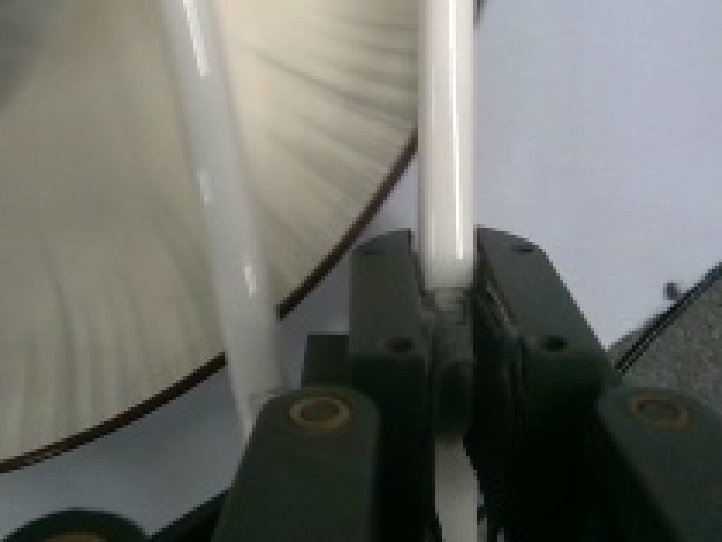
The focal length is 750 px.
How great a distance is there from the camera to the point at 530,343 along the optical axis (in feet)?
0.252

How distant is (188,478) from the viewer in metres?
0.137

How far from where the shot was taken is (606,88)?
0.432ft

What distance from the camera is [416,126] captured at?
10.0 centimetres

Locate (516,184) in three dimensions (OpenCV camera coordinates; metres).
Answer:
(0.028, -0.015, 0.133)

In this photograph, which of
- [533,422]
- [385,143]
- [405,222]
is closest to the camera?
[533,422]

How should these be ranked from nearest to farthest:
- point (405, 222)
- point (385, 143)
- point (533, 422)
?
point (533, 422) → point (385, 143) → point (405, 222)

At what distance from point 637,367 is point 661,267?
752 mm

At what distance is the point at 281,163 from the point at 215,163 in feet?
0.036

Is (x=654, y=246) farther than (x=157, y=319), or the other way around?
(x=654, y=246)

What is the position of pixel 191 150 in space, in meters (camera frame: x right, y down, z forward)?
(-0.026, -0.019, 0.117)

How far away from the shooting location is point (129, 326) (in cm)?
11.3

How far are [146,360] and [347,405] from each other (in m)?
0.046

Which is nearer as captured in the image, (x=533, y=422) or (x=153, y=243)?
(x=533, y=422)

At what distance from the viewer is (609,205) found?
135 millimetres

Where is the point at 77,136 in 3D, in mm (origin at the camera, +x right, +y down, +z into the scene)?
(-44, -21, 117)

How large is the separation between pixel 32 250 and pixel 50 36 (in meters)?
0.033

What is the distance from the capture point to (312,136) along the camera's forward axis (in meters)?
0.111

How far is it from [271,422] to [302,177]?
4.9 centimetres

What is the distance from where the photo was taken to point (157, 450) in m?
0.135

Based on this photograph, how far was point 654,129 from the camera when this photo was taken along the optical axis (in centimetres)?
13.4

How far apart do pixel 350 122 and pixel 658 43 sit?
0.062 m
